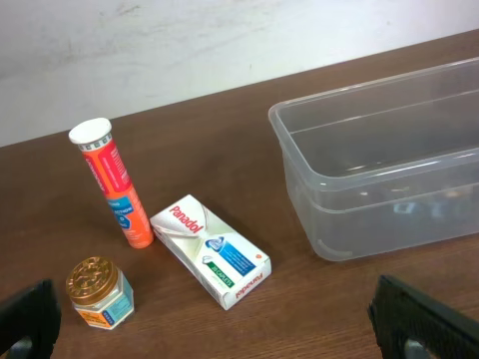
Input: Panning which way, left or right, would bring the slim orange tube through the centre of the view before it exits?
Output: left
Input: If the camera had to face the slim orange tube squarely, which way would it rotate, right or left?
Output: left
